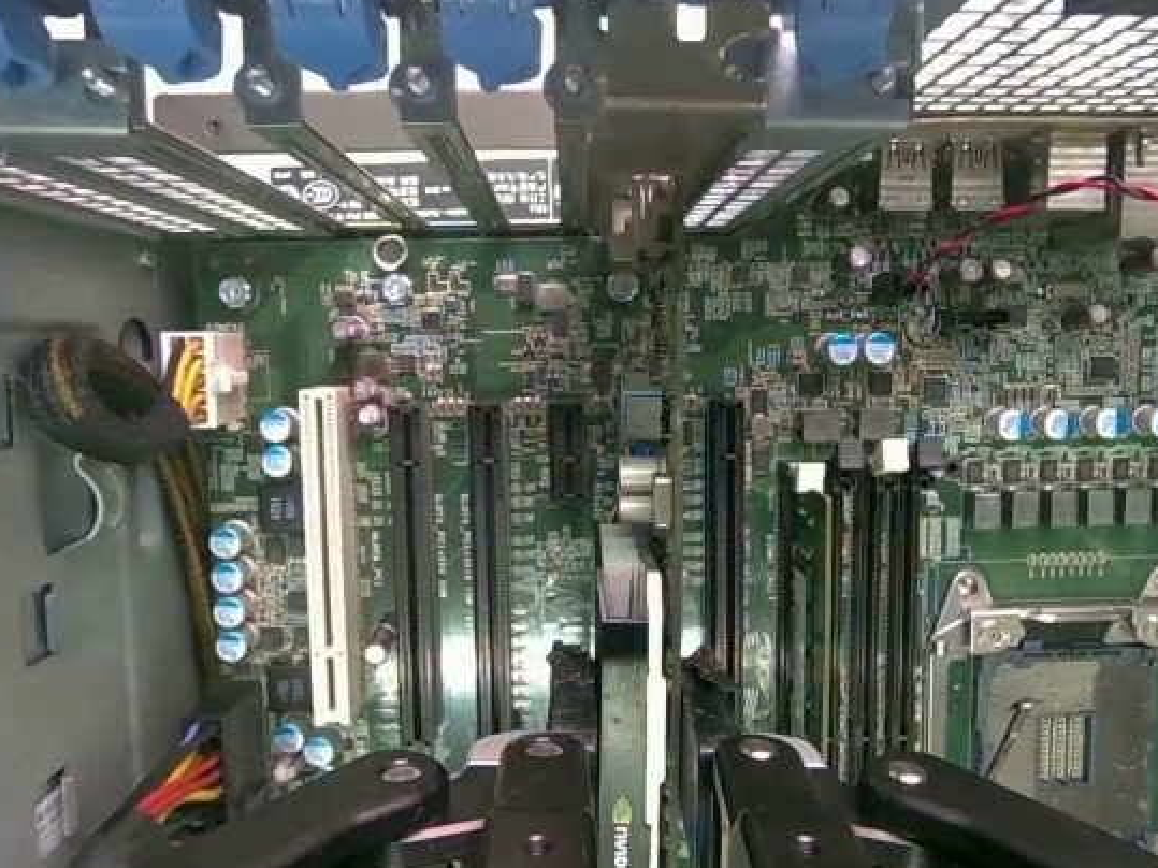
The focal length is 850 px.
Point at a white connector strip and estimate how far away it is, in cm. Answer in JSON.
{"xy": [323, 561], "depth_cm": 21.3}
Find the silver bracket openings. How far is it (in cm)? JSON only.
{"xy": [652, 97], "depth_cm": 11.2}
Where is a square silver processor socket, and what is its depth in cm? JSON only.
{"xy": [1070, 699], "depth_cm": 23.1}
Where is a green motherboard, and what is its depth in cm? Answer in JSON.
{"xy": [536, 323], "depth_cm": 22.0}
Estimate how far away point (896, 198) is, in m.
0.205
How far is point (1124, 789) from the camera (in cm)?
23.4
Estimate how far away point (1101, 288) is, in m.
0.224
